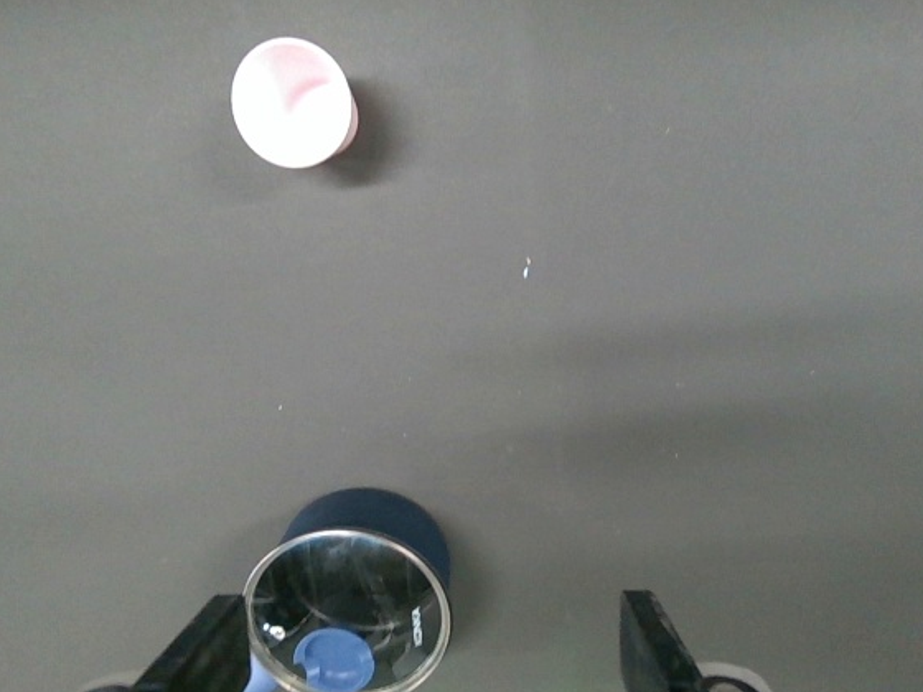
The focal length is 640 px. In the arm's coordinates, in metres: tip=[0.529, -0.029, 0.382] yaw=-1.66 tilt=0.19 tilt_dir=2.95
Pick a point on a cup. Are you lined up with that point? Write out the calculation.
Cup: pixel (290, 98)
Going straight down, the gripper lands at: (473, 339)
Offset right in the picture: about -0.123 m
Offset up in the picture: about 0.182 m
Picture right, in the arm's axes = (cos(yaw), sin(yaw)) = (cos(-1.66), sin(-1.66)) = (-0.089, -0.996)
Picture up, in the arm's axes = (-sin(yaw), cos(yaw)) = (0.996, -0.089)
Move = offset right * picture right + offset up * picture up = -0.123 * (-0.089, -0.996) + 0.182 * (0.996, -0.089) = (0.192, 0.106) m
New position = tip + move = (0.529, -0.029) + (0.192, 0.106) = (0.721, 0.077) m
Distance to move = sqrt(0.192^2 + 0.106^2) = 0.219 m
Lined up (within 0.02 m)? 0.219 >= 0.02, so no
